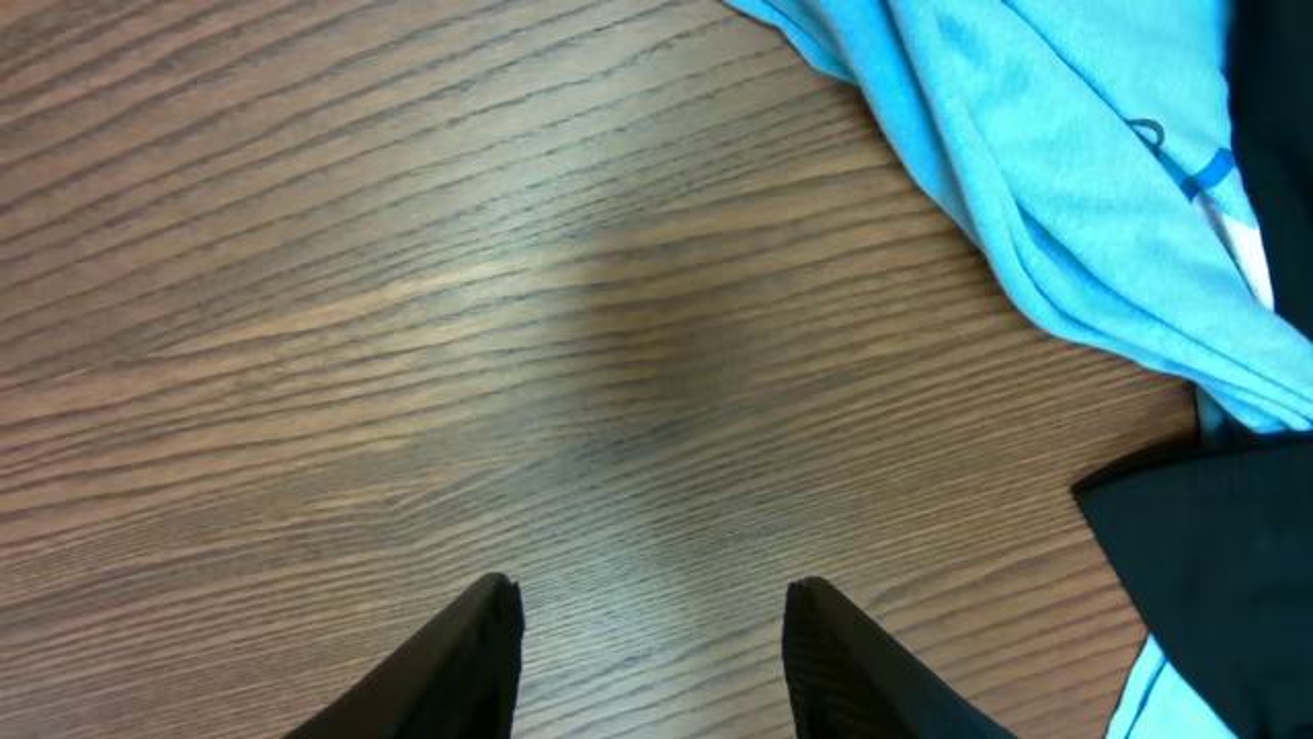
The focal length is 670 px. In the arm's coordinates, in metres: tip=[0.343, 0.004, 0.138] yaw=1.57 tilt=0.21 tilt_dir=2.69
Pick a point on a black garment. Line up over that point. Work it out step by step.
Black garment: at (1201, 520)
Where the gripper would land: (615, 367)
Error right in the image ≈ 0.217 m
Error up in the image ≈ -0.057 m
Image right, in the arm's axes = (cos(yaw), sin(yaw)) = (cos(1.57), sin(1.57)) = (0.001, 1.000)
Image up, in the arm's axes = (-sin(yaw), cos(yaw)) = (-1.000, 0.001)
Move = error right × image right + error up × image up = 0.217 × (0.001, 1.000) + (-0.057) × (-1.000, 0.001) = (0.057, 0.217) m
Target = tip + move = (0.343, 0.004) + (0.057, 0.217) = (0.400, 0.221) m
Length of the move = √(0.057² + 0.217²) = 0.224 m
Lined up before the move (within 0.02 m)? 0.224 ≥ 0.02, so no
